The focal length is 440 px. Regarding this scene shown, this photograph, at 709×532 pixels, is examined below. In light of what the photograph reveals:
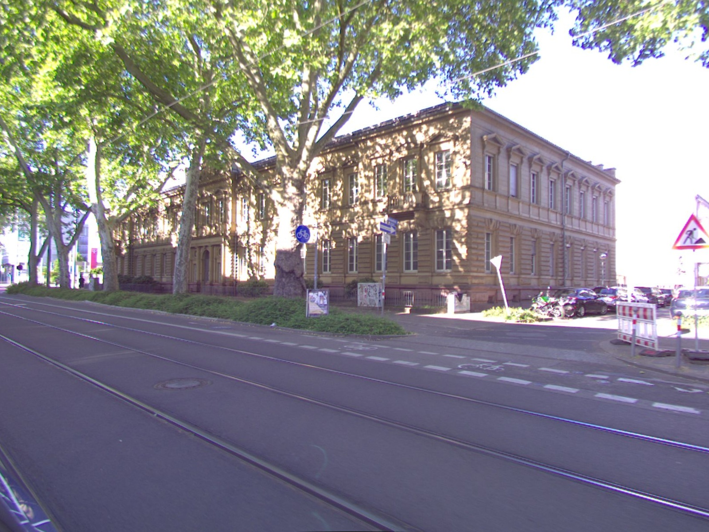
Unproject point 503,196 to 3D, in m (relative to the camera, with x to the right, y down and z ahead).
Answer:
(8.41, -3.84, 24.89)

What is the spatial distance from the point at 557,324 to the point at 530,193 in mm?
11028

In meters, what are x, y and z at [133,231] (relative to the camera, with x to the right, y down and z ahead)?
(-26.56, -4.01, 53.15)

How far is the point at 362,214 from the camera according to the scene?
27.5m

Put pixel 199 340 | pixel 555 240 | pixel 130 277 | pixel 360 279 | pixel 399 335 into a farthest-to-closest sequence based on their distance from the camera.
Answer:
pixel 130 277 > pixel 555 240 > pixel 360 279 > pixel 399 335 > pixel 199 340

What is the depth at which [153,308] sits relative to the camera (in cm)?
2156

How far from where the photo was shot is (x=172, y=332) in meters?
13.0

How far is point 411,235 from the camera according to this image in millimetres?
25369

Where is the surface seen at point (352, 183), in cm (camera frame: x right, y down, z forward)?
(-11, -529, 2914)

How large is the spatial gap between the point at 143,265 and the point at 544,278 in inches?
1707

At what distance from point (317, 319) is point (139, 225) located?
45.5m

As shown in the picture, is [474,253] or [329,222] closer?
[474,253]

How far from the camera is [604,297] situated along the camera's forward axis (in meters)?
25.6

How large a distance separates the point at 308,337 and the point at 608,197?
1355 inches

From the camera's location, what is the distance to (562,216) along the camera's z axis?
100ft

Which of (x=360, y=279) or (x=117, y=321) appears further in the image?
(x=360, y=279)

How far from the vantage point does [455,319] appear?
1891 cm

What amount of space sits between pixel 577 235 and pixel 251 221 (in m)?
25.3

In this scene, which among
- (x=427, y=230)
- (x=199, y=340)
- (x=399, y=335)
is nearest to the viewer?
(x=199, y=340)

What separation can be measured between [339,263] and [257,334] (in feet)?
54.0

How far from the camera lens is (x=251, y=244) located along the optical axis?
1430 inches

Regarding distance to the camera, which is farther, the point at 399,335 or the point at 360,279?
the point at 360,279

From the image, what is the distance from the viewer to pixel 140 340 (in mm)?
10905
